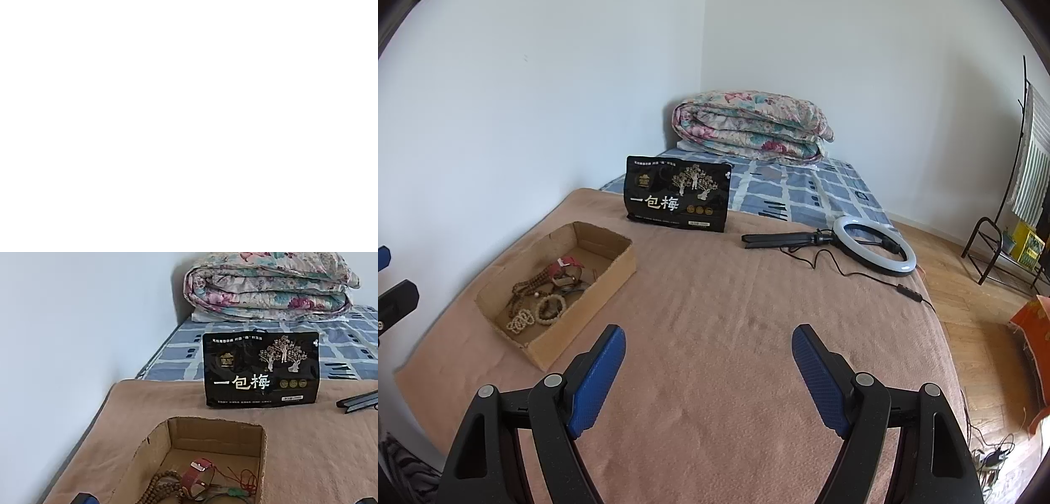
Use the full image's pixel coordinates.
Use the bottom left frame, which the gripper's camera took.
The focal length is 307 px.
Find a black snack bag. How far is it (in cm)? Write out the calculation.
Pixel: (261, 377)
Opposite edges: (203, 370), (320, 367)
Apparent size = √((320 − 203)² + (370 − 367)²) = 117 px
Real size ≈ 23.5 cm
Distance from the camera = focal length × real size ÷ apparent size = 307 × 23.5 ÷ 117 = 61.7 cm
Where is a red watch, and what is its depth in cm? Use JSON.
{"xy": [197, 478], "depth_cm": 38.2}
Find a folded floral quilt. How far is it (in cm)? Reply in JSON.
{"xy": [266, 280], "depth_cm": 115.0}
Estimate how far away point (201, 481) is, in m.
0.431
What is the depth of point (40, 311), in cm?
42.6
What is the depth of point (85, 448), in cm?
52.3
